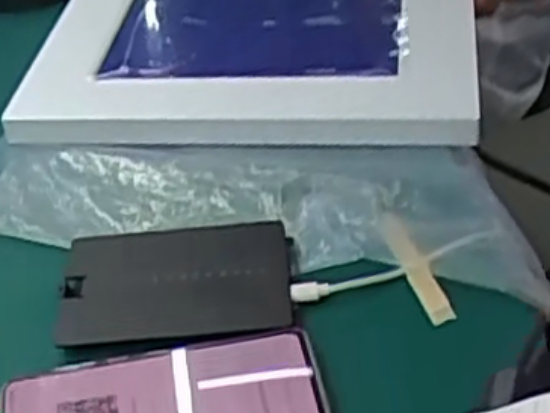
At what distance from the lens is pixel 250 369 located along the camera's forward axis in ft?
1.538

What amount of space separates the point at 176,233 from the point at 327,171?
0.313 ft

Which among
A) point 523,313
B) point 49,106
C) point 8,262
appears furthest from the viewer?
point 49,106

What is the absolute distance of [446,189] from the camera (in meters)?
0.565

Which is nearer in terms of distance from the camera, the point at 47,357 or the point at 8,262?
the point at 47,357

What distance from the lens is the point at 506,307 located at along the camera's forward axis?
49.3cm

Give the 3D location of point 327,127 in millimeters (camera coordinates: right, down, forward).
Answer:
(31, -47, 602)

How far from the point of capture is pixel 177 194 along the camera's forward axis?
58.4cm

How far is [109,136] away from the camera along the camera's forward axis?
0.623m

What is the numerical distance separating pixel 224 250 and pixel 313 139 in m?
0.105

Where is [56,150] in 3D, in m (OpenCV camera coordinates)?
(-0.139, -0.036, 0.631)

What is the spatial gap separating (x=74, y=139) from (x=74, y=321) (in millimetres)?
163

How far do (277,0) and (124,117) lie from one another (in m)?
0.165

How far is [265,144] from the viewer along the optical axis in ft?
1.983

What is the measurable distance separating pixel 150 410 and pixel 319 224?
150 mm

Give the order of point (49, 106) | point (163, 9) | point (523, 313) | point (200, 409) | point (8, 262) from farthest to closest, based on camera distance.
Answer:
point (163, 9)
point (49, 106)
point (8, 262)
point (523, 313)
point (200, 409)

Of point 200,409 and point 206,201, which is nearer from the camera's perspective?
point 200,409

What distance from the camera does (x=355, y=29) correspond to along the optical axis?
68.8cm

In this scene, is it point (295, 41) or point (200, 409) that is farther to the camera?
point (295, 41)

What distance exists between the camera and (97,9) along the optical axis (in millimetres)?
761

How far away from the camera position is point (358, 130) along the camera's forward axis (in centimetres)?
59.5

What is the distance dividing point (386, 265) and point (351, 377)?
72 millimetres

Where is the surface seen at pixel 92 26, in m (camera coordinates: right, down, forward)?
(-0.136, -0.134, 0.744)
